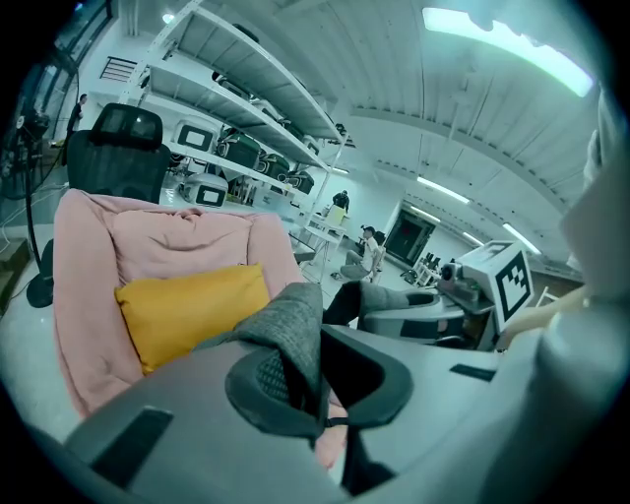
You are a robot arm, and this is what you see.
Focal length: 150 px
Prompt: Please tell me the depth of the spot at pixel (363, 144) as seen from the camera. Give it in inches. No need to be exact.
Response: around 119 inches

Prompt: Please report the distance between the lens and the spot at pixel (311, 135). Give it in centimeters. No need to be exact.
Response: around 182 centimeters

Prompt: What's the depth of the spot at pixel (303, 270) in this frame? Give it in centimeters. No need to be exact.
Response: around 235 centimeters

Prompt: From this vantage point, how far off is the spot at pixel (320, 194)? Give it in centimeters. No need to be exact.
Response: around 188 centimeters

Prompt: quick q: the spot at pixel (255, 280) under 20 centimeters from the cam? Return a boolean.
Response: false

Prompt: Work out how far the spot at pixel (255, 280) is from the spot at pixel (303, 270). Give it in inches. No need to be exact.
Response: around 77 inches

